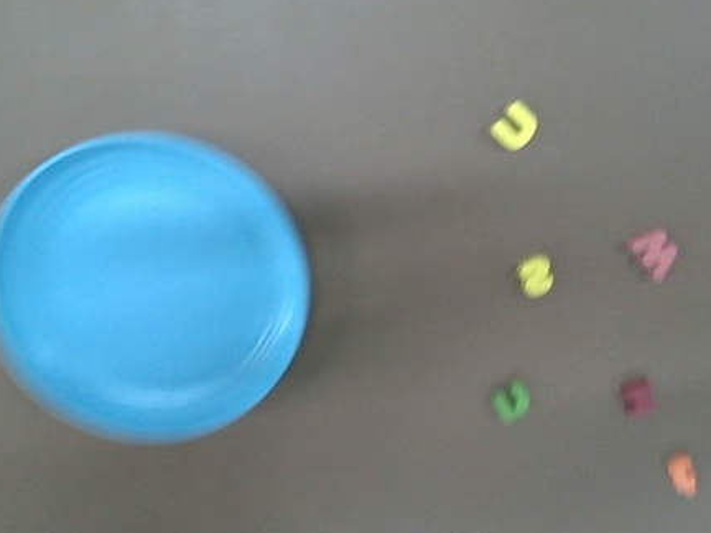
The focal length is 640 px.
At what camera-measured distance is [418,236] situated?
0.436 metres

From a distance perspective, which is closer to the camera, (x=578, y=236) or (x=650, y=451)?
(x=578, y=236)

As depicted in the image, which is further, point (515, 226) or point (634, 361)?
point (634, 361)

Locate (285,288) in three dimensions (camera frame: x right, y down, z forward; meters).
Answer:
(-0.046, 0.015, 0.413)

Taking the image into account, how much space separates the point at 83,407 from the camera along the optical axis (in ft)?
1.327

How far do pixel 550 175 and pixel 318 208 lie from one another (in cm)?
15.7

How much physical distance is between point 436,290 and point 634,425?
0.649 ft

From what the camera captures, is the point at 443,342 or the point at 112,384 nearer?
the point at 112,384

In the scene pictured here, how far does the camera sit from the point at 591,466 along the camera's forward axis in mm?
501

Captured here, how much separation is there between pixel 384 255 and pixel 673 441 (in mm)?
282

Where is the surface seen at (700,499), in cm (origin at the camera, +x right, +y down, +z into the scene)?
(28.2, 19.1, 52.5)

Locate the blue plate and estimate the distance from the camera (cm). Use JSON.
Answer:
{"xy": [147, 287], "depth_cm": 40.9}

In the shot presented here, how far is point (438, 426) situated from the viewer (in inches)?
18.60

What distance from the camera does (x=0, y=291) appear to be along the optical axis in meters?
0.378

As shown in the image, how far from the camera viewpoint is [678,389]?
1.628 ft

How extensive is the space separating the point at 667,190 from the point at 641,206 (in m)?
0.021

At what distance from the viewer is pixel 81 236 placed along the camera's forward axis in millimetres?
394

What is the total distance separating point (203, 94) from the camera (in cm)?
39.3
